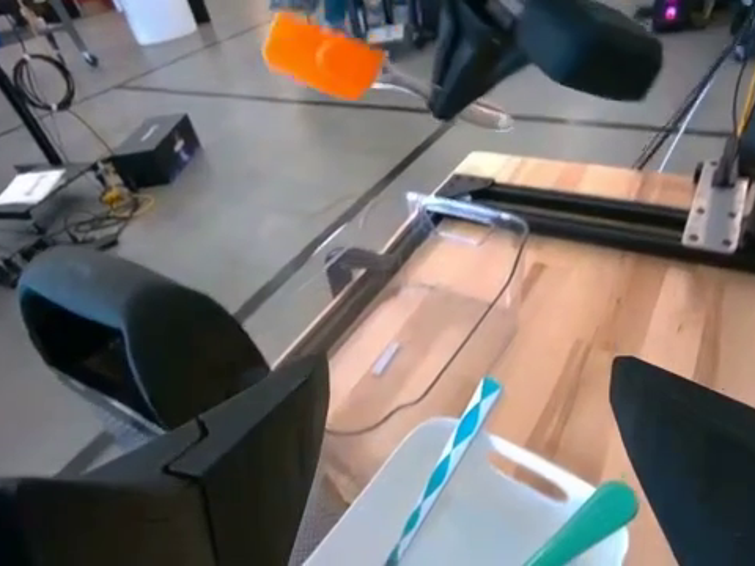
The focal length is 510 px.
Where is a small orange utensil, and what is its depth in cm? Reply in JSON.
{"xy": [310, 52], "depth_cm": 25.1}
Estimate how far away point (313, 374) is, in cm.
9.6
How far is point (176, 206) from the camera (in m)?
2.625
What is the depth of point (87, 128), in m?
3.510
